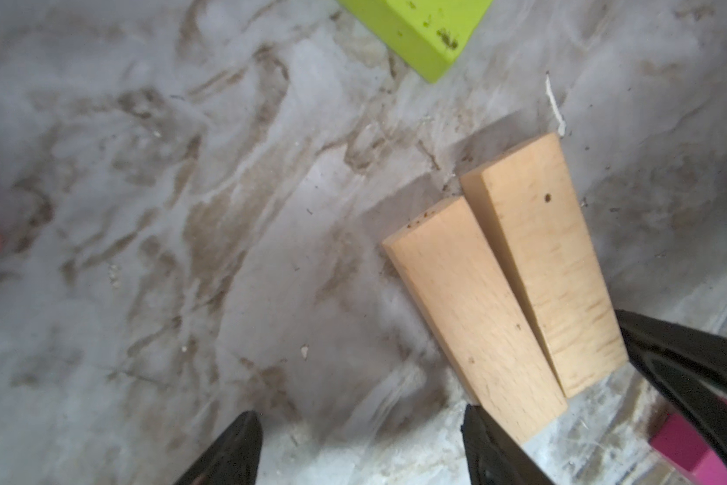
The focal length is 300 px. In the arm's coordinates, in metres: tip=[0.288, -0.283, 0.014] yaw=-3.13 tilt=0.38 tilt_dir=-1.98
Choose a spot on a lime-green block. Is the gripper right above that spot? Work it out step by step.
Lime-green block: pixel (424, 18)
Where the gripper would land: (356, 414)
Error right in the picture ≈ 0.015 m
Error up in the picture ≈ 0.109 m
Picture right, in the arm's axes = (cos(yaw), sin(yaw)) = (cos(-3.13), sin(-3.13)) = (-1.000, -0.012)
Picture up, in the arm's axes = (-sin(yaw), cos(yaw)) = (0.012, -1.000)
Move = error right × picture right + error up × picture up = 0.015 × (-1.000, -0.012) + 0.109 × (0.012, -1.000) = (-0.014, -0.109) m
Target = tip + move = (0.288, -0.283) + (-0.014, -0.109) = (0.274, -0.392) m
Distance to move = √((-0.014)² + (-0.109)²) = 0.110 m
Lined up (within 0.02 m)? 0.110 ≥ 0.02, so no
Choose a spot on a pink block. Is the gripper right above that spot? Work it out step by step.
Pink block: pixel (678, 441)
Where the gripper would land: (356, 414)
Error right in the picture ≈ 0.125 m
Error up in the picture ≈ -0.018 m
Picture right, in the arm's axes = (cos(yaw), sin(yaw)) = (cos(-3.13), sin(-3.13)) = (-1.000, -0.012)
Picture up, in the arm's axes = (-sin(yaw), cos(yaw)) = (0.012, -1.000)
Move = error right × picture right + error up × picture up = 0.125 × (-1.000, -0.012) + (-0.018) × (0.012, -1.000) = (-0.125, 0.016) m
Target = tip + move = (0.288, -0.283) + (-0.125, 0.016) = (0.163, -0.267) m
Distance to move = √((-0.125)² + 0.016²) = 0.126 m
Lined up (within 0.02 m)? 0.126 ≥ 0.02, so no
